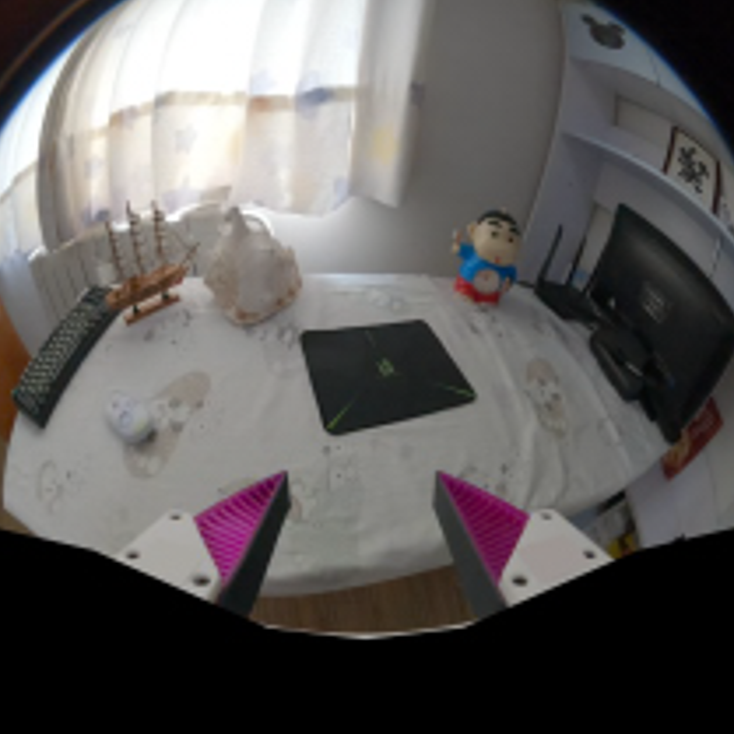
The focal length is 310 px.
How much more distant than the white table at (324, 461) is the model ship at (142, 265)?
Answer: 6.5 cm.
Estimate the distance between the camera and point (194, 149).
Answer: 52.9 cm.
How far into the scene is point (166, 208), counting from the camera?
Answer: 56.5 cm.
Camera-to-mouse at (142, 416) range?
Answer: 32.8 cm.
